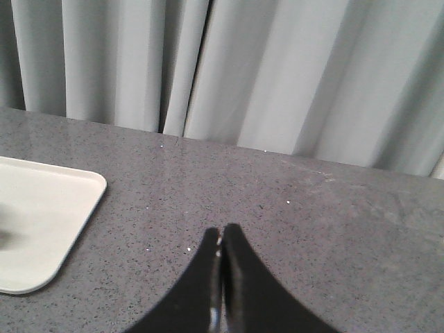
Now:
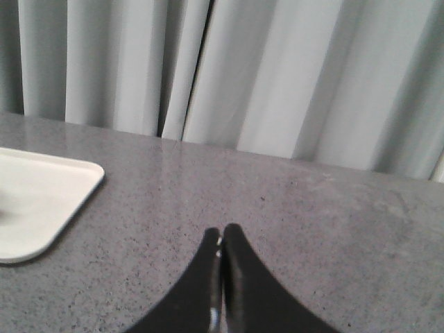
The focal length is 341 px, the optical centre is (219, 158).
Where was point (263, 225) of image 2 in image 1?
[260, 239]
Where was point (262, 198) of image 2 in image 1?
[261, 206]
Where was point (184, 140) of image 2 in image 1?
[186, 136]
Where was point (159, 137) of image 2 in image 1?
[160, 133]
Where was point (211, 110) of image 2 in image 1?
[213, 107]
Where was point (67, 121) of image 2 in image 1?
[68, 117]
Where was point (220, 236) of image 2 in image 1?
on the gripper
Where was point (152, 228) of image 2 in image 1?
[153, 247]
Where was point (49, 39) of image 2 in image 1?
[45, 34]
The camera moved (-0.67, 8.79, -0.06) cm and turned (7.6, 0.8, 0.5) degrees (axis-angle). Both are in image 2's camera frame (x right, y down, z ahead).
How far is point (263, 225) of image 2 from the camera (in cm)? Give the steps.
In image 1: (260, 239)
Lens distortion: small
With the camera's turn undone = (260, 239) rotated by (-7.6, -0.8, -0.5) degrees = (258, 288)
Shift in y = 288 - 225 = 63 px
Pixels from centre = 288 - 158 = 130 px
Depth = (focal length * move down - pixels from centre * move ahead) / shift = (341 * 8.79 - 130 * (-0.06)) / 63 = (2997.39 - (-7.8)) / 63 = 3005.19 / 63 = 47.7 cm
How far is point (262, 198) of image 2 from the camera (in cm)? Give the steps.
In image 1: (261, 206)
Lens distortion: small
With the camera's turn undone = (261, 206) rotated by (-7.6, -0.8, -0.5) degrees = (258, 253)
Shift in y = 253 - 198 = 55 px
Pixels from centre = 253 - 158 = 95 px
Depth = (focal length * move down - pixels from centre * move ahead) / shift = (341 * 8.79 - 95 * (-0.06)) / 55 = (2997.39 - (-5.7)) / 55 = 3003.09 / 55 = 54.6 cm
